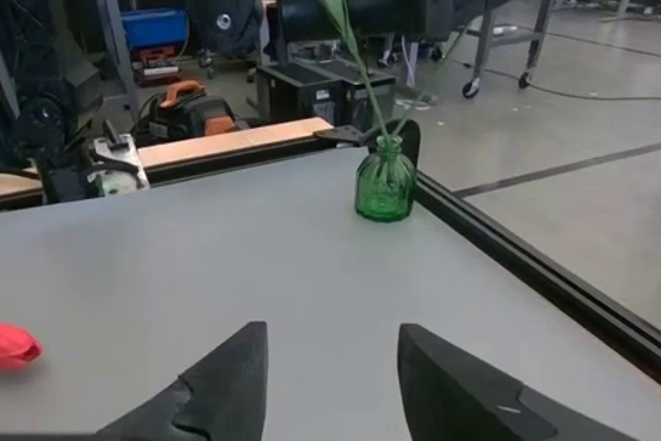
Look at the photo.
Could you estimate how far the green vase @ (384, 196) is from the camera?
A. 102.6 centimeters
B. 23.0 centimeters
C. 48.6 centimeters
C
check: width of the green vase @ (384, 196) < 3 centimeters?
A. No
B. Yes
A
